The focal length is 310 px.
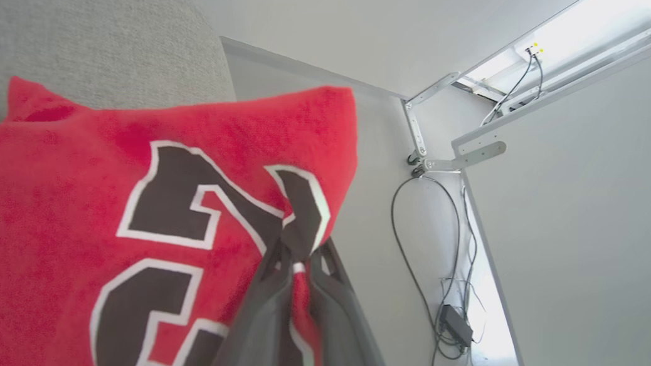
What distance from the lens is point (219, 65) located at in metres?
0.332

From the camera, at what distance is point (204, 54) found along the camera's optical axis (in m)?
0.323

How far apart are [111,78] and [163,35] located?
8.0 centimetres

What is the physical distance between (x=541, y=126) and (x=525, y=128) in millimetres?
27

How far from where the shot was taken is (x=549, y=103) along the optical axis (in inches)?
25.24

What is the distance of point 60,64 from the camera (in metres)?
0.207

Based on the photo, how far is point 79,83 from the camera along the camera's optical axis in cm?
21.3

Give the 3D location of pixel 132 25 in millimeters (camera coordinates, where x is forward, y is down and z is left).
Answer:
(267, -140, 170)

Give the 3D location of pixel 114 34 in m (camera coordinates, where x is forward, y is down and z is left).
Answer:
(0.250, -0.125, 0.176)

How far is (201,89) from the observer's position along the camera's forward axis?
0.968ft

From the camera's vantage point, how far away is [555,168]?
0.644m

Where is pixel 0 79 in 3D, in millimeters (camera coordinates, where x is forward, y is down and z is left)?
(176, -67, 204)

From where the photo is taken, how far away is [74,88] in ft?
0.686

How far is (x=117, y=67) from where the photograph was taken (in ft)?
0.785
